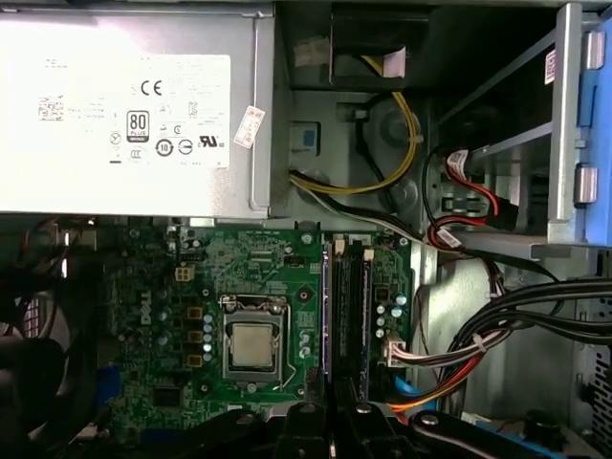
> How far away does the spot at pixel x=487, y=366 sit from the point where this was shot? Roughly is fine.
12 inches
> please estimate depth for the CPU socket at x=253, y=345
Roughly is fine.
11 inches
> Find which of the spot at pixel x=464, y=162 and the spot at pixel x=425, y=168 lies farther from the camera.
the spot at pixel x=425, y=168
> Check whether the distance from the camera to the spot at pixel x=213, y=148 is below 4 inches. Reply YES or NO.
NO
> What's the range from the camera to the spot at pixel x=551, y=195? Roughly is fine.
5 inches
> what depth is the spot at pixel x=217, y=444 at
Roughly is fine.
3 inches
